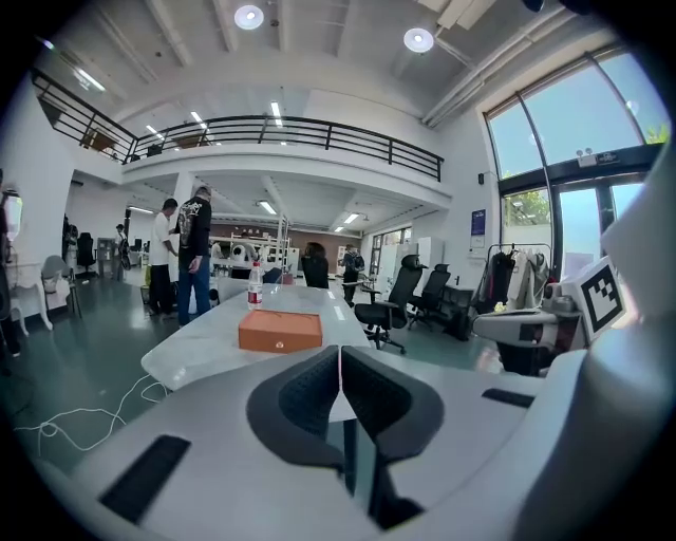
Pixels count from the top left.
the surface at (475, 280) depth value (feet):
7
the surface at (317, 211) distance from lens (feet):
16
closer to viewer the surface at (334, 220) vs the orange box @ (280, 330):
orange box @ (280, 330)
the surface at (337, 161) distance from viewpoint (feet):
8
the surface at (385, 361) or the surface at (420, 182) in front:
surface at (385, 361)
